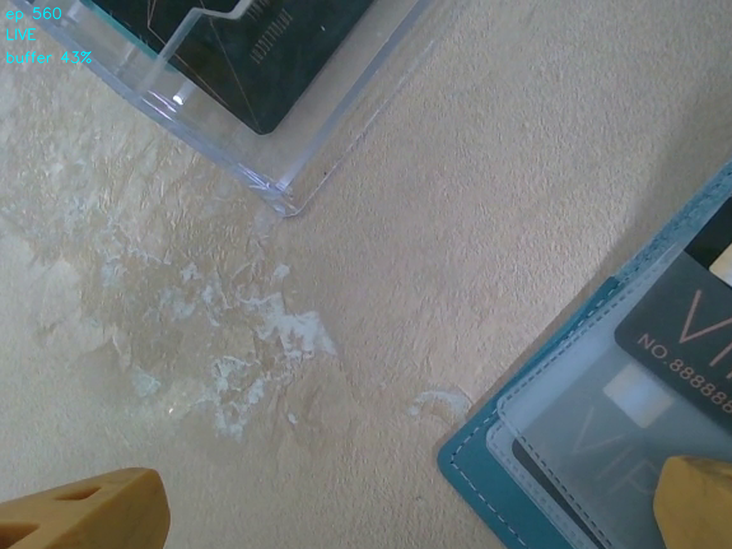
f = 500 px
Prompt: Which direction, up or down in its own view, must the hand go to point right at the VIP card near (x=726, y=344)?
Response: up

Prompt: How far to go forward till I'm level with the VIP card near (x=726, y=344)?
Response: 13 millimeters

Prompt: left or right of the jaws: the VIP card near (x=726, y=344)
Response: right

